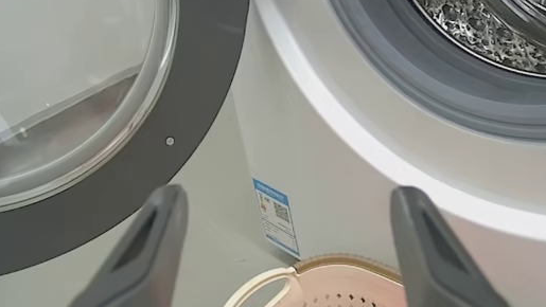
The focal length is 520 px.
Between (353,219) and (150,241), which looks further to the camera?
(353,219)

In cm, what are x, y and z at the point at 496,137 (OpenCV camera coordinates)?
(17.4, -1.2, 40.8)

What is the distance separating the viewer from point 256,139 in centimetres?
59.2

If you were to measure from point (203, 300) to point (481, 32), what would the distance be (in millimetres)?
493

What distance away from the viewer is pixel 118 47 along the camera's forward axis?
15.15 inches

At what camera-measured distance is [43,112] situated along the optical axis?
368 mm

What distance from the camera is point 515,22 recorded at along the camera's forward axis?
0.675 metres

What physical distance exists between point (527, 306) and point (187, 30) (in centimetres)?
36.6

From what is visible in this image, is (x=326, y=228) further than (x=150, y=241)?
Yes

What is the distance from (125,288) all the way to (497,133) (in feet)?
1.244

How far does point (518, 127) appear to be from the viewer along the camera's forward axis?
1.276ft

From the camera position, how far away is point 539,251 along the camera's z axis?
1.317ft

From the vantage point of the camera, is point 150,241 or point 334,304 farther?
point 334,304

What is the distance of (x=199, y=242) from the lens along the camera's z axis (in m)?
0.784

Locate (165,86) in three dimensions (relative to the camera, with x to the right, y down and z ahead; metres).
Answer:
(-0.085, -0.052, 0.413)

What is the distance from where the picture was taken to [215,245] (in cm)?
78.2

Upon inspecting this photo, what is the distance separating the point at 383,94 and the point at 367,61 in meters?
0.032

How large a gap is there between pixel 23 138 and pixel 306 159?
0.279 meters

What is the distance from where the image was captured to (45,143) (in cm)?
37.3

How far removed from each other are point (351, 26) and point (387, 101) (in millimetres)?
71

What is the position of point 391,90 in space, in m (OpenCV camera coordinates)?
(0.102, -0.054, 0.457)
